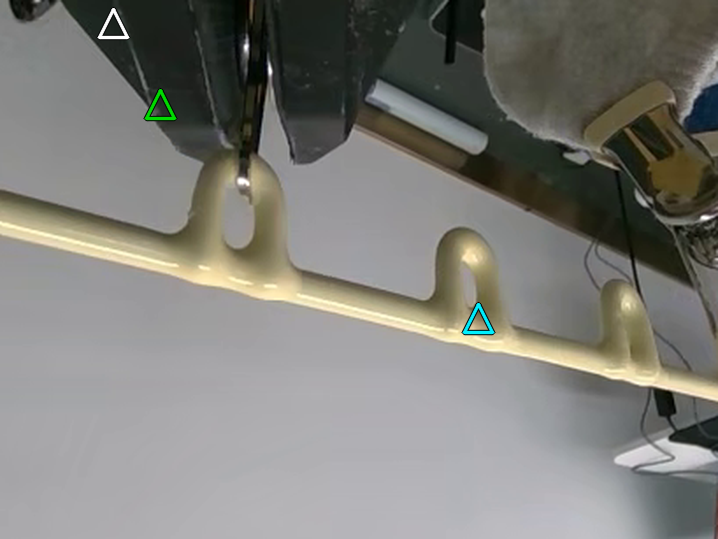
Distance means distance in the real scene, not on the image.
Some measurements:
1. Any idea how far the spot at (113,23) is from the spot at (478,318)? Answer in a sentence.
distance from the spot at (113,23) to the spot at (478,318) is roughly 6.8 centimetres
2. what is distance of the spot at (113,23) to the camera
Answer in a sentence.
The scene depth at the spot at (113,23) is 6.6 centimetres.
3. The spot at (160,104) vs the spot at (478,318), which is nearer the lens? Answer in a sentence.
In this photo, of the spot at (160,104) and the spot at (478,318), the one closer to the camera is the spot at (160,104).
